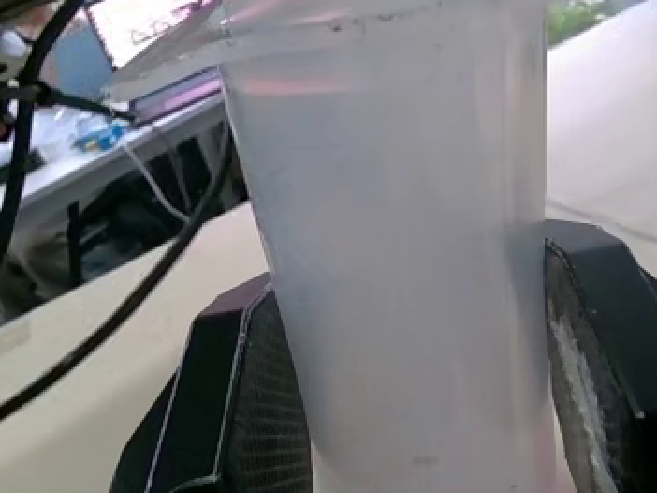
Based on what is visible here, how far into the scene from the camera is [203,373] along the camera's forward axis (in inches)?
2.92

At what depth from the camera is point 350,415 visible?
91 millimetres

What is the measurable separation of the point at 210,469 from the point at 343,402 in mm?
30

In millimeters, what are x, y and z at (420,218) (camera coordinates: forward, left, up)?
(81, -10, 3)

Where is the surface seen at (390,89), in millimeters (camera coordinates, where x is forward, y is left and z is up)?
(76, -6, 16)

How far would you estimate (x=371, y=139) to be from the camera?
0.078m

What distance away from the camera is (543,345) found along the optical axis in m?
0.093

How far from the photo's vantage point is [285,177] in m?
0.081

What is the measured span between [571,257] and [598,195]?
0.404 metres

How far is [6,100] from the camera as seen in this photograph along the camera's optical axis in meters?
0.237

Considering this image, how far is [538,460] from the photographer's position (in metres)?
0.096

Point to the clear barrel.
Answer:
(408, 310)

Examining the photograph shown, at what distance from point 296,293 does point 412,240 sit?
1.5cm

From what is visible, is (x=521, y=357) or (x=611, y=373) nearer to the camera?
(x=611, y=373)

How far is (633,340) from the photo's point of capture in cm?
6.7

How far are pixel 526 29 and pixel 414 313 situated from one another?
3.3 cm

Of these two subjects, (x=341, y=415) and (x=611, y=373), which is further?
(x=341, y=415)
